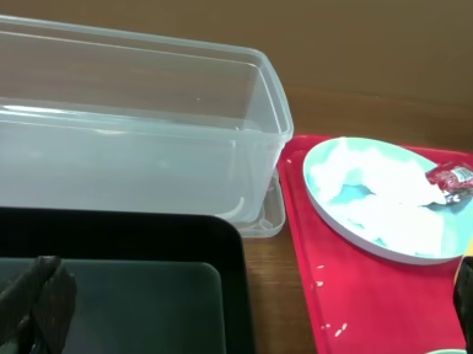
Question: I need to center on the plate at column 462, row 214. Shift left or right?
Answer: right

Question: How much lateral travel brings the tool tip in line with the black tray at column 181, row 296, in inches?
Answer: 2.3 to the left

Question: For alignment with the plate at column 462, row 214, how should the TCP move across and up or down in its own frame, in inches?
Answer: 7.9 to the right, 6.9 down

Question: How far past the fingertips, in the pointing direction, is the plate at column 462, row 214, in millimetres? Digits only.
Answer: 255

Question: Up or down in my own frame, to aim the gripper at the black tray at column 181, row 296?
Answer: down

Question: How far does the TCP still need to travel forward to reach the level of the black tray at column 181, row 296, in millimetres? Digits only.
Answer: 130

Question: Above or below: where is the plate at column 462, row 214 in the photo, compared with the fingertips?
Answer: above

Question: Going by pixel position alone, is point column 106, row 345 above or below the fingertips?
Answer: below

